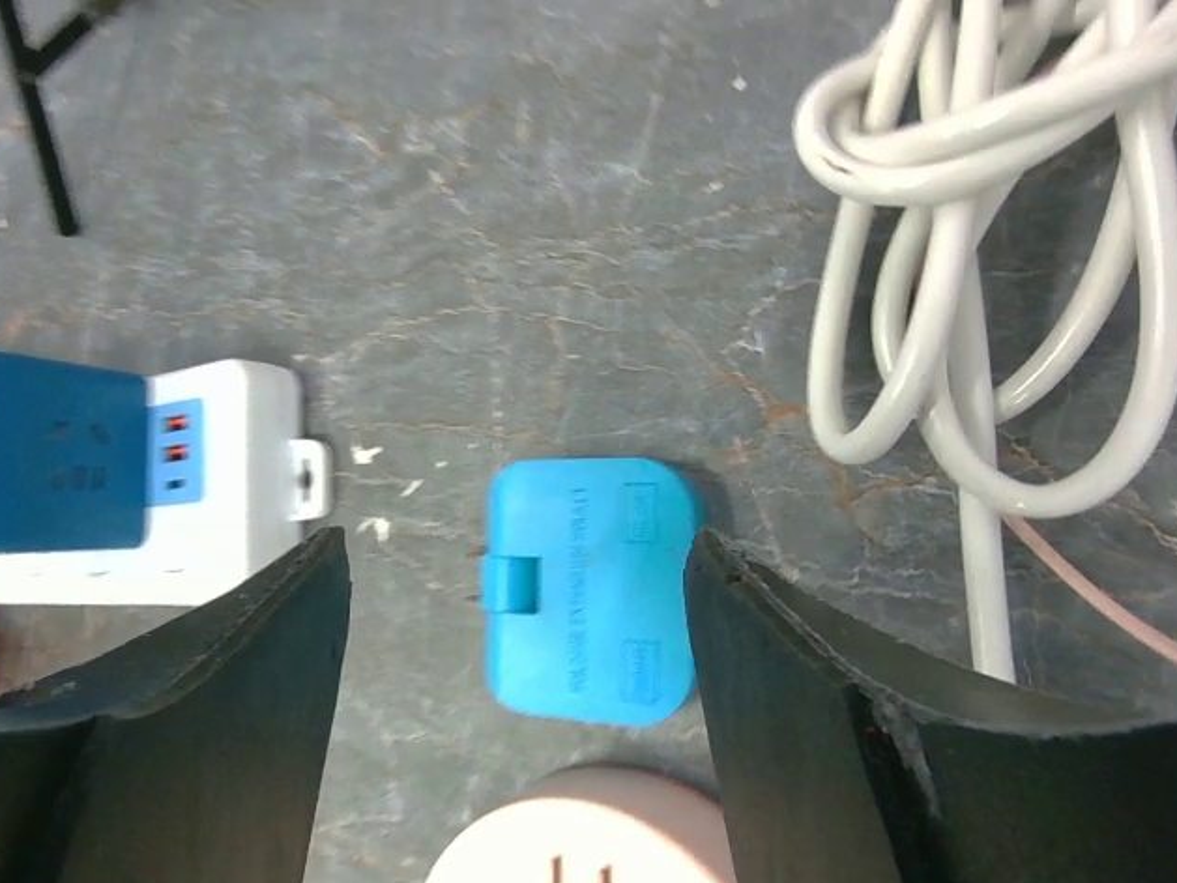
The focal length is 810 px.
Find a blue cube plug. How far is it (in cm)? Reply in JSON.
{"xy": [42, 491], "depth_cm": 24.0}
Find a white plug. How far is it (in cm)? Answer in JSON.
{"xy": [614, 833], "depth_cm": 18.1}
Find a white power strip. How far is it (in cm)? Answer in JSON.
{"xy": [217, 534], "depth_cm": 25.4}
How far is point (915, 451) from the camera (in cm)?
18.2
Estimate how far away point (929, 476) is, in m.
0.18
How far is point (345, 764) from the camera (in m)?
0.26
